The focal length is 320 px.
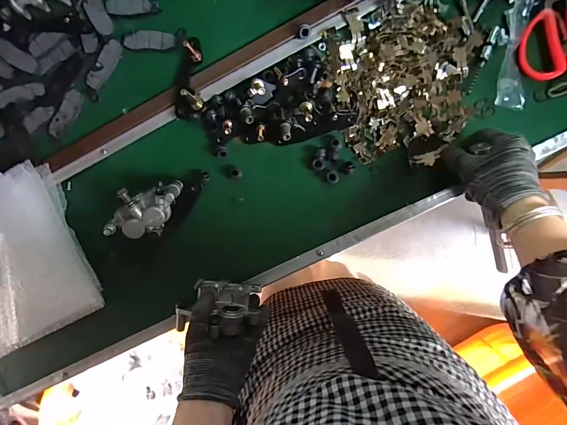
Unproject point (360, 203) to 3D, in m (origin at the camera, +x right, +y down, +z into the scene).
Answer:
(0.106, -0.013, 0.443)

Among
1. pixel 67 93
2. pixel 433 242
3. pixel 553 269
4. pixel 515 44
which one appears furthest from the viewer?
pixel 433 242

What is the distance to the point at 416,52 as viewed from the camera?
41.7 centimetres

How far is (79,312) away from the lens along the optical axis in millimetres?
440

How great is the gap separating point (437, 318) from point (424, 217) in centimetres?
37.2

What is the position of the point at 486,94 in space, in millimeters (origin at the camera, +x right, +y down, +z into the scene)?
(264, -153, 422)

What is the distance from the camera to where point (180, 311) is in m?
0.427

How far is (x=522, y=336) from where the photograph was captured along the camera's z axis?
1.007ft

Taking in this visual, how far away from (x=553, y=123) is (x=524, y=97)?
0.177 feet

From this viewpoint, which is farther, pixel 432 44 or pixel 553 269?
pixel 432 44

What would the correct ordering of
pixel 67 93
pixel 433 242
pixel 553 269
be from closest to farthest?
pixel 553 269 → pixel 67 93 → pixel 433 242

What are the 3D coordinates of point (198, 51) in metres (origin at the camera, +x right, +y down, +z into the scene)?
(-0.116, -0.219, 0.431)

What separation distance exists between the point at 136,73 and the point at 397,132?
0.385 metres

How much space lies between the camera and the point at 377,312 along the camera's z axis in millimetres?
510

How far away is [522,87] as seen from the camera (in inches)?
16.28

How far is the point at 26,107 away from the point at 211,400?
47.8 cm

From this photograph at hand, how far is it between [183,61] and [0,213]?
30.9 centimetres

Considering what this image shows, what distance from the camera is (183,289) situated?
1.467 feet

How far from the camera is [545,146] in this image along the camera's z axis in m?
0.429

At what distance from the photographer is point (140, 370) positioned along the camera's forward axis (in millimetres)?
990

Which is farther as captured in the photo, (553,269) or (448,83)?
(448,83)

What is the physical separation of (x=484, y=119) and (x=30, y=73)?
63.4 cm

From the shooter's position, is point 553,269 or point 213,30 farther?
point 213,30
